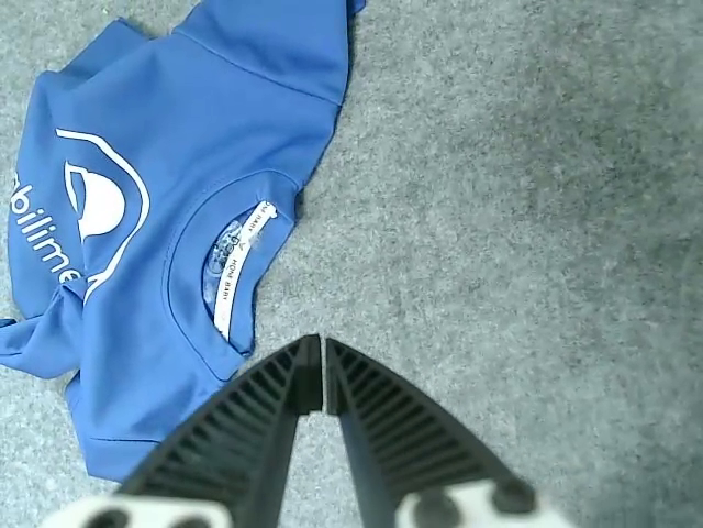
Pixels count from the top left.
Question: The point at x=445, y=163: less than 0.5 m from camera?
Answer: Yep

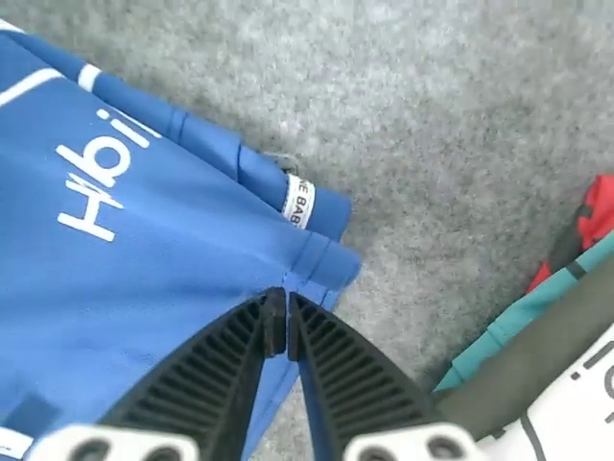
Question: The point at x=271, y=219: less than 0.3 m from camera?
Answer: Yep

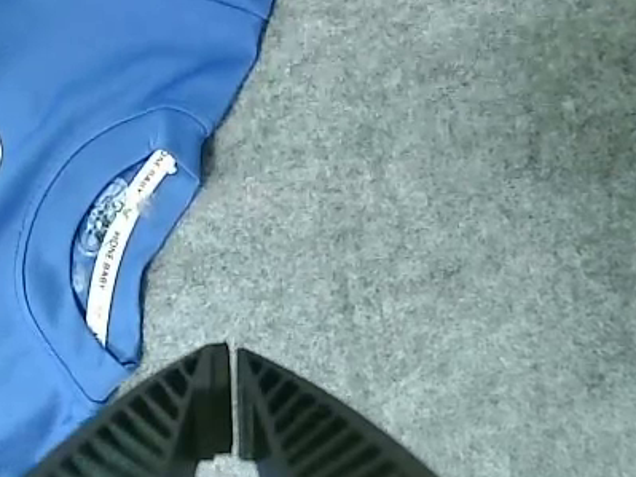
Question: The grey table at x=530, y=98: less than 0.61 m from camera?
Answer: Yep

